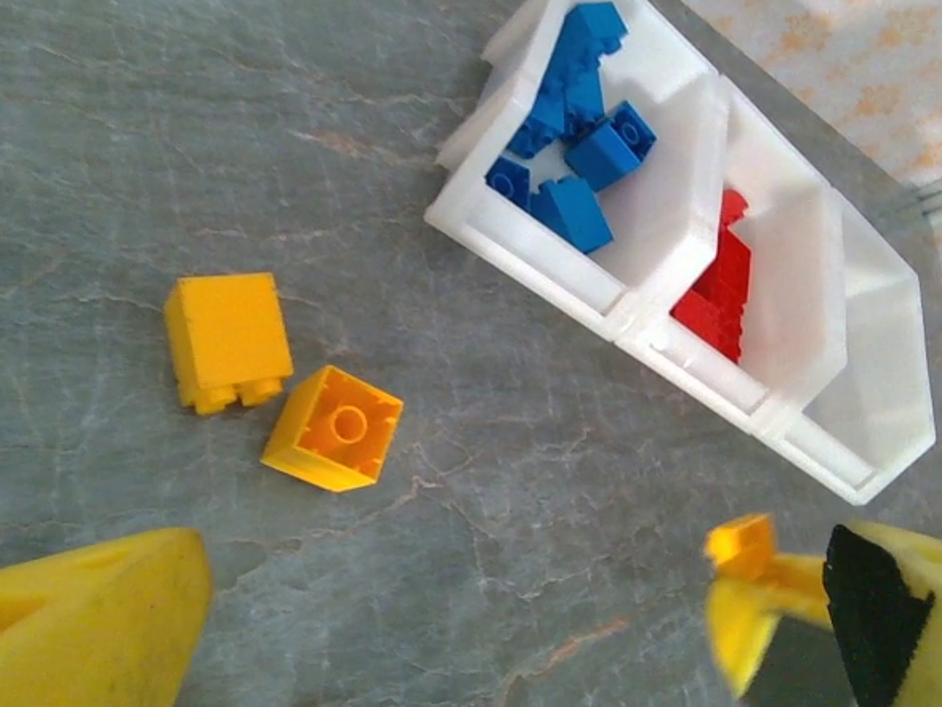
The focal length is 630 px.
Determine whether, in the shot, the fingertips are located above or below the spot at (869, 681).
above
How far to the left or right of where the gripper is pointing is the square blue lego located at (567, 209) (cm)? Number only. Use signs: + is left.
-2.8
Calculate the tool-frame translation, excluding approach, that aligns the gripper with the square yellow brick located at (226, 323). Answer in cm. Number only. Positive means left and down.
(9.8, 2.1)
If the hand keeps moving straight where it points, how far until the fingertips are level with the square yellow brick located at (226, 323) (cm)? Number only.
12.2
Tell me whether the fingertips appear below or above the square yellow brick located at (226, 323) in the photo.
below
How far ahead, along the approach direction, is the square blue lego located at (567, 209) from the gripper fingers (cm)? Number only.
25.6
